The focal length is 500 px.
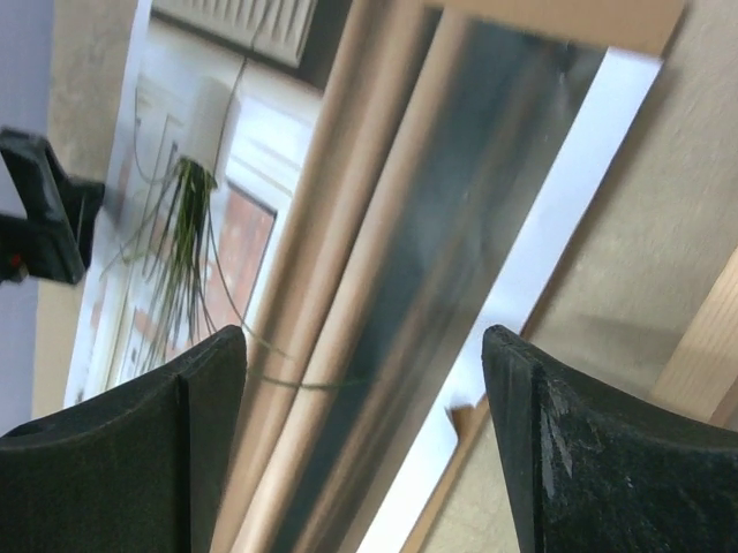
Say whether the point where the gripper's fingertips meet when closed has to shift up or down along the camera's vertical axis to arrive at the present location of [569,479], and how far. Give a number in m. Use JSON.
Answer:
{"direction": "down", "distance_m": 0.018}

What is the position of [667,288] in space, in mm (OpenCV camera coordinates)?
(89, 4, 148)

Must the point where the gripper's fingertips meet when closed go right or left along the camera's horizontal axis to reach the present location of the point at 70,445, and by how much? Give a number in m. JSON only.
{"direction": "left", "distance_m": 0.036}

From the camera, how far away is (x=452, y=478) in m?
0.20

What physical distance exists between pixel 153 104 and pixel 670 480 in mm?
329

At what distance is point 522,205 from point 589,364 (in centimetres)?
5.7

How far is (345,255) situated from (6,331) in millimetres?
435

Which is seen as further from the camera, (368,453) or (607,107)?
(368,453)

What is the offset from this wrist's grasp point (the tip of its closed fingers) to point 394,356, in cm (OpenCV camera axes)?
(1.2, 1.6, 5.9)

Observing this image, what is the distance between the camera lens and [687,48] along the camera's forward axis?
14.3 centimetres

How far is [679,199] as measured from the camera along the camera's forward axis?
14.5 centimetres

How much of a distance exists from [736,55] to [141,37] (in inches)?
12.42

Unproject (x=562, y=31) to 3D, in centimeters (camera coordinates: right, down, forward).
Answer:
(6.3, -8.0, 16.3)

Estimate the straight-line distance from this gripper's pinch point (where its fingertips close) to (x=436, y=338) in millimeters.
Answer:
54

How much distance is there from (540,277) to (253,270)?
14.8cm

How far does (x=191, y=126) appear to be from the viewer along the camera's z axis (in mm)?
286

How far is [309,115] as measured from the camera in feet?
0.76

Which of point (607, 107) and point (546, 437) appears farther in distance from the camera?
point (607, 107)

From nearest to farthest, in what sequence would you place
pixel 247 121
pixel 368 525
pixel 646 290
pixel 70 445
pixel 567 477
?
pixel 70 445
pixel 567 477
pixel 646 290
pixel 368 525
pixel 247 121

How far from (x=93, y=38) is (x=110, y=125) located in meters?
0.07

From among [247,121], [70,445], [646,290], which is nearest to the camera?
[70,445]

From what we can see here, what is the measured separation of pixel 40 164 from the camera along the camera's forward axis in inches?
9.53

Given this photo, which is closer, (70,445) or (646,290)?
(70,445)

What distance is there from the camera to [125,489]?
0.07 m

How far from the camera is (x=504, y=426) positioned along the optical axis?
4.98 inches

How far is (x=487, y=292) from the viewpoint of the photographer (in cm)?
18.2

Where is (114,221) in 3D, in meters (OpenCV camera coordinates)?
(-0.177, -0.038, 0.347)
